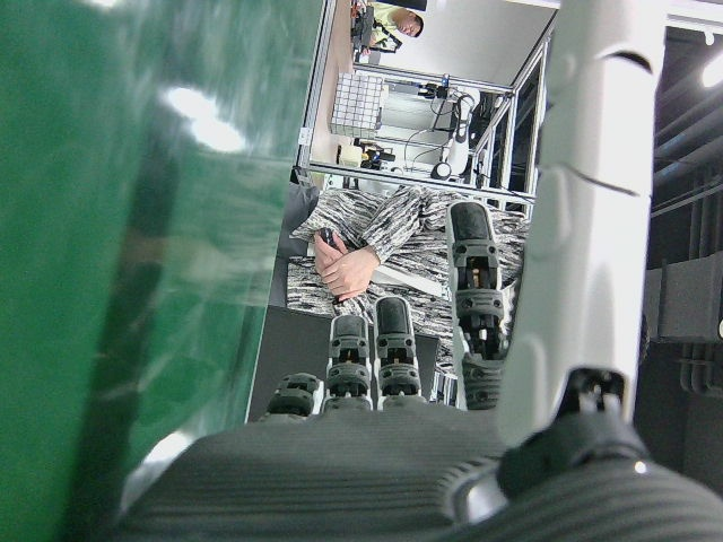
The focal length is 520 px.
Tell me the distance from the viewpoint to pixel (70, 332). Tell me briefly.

15 centimetres from the camera.

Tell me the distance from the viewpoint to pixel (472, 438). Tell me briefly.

19 centimetres from the camera.

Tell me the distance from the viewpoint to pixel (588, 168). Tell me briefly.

18 centimetres from the camera.

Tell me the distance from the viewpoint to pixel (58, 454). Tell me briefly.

16 centimetres from the camera.

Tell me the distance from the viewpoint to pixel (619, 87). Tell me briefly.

18 centimetres from the camera.

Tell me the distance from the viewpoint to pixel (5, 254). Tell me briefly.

12 centimetres from the camera.

